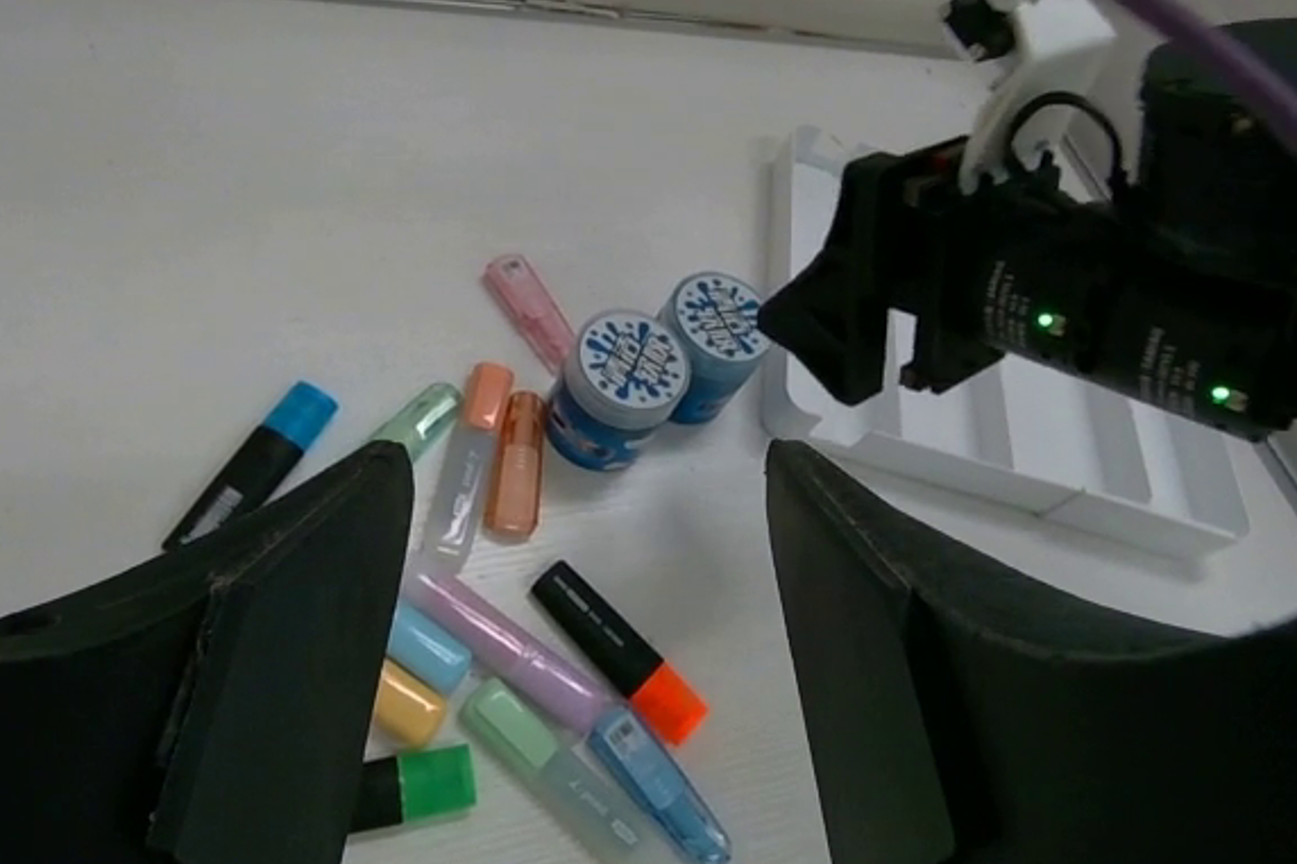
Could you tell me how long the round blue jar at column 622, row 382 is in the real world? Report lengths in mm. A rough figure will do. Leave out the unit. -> 88
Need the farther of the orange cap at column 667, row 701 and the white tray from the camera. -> white tray
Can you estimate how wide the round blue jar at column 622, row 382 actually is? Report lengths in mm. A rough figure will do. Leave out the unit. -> 57
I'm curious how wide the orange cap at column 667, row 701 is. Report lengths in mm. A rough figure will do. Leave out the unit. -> 31
